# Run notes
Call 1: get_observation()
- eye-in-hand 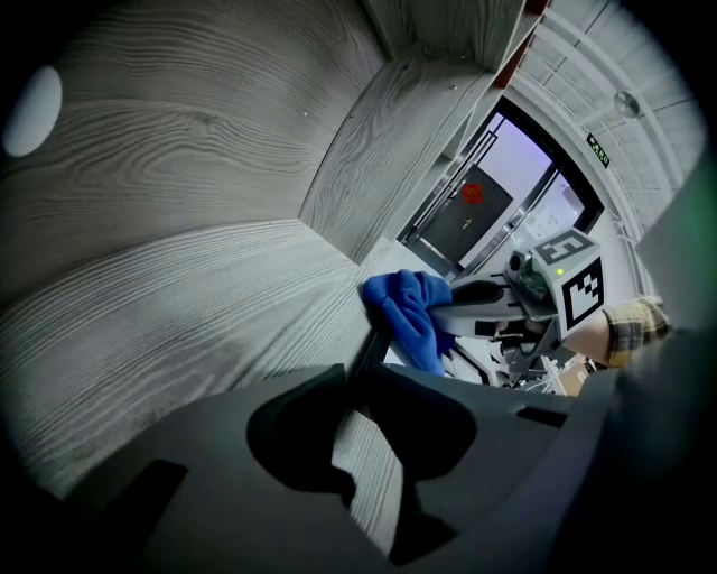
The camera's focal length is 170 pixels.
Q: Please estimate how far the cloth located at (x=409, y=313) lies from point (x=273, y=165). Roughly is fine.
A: 22 cm
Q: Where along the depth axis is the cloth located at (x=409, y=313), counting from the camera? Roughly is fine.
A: 16 cm
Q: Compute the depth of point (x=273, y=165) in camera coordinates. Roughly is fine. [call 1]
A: 16 cm
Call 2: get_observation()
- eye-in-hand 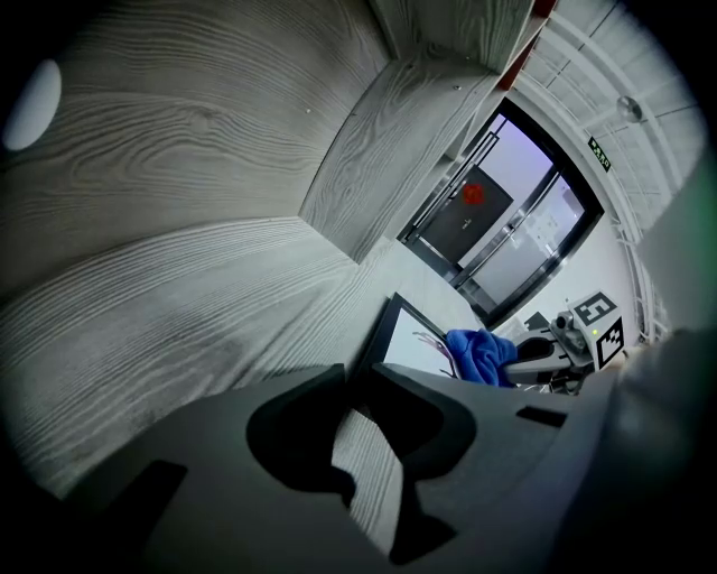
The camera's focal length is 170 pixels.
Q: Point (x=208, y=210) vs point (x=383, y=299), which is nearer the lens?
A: point (x=208, y=210)
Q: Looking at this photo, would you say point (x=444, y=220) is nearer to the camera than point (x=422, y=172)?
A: no
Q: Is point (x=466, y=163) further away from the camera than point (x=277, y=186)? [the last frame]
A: yes
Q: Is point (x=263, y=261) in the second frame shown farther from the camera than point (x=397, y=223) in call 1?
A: no
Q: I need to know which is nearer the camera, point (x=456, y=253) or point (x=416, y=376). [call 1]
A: point (x=416, y=376)
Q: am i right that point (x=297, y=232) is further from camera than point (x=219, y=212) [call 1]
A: yes
